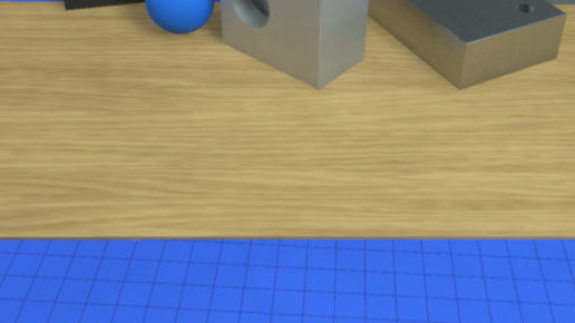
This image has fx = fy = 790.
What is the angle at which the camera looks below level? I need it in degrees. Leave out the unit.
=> 40
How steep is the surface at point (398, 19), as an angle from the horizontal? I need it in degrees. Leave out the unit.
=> 90
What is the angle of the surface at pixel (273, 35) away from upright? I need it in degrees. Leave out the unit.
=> 0
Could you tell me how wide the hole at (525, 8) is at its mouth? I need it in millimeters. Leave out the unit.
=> 11
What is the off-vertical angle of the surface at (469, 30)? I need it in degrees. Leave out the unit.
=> 90
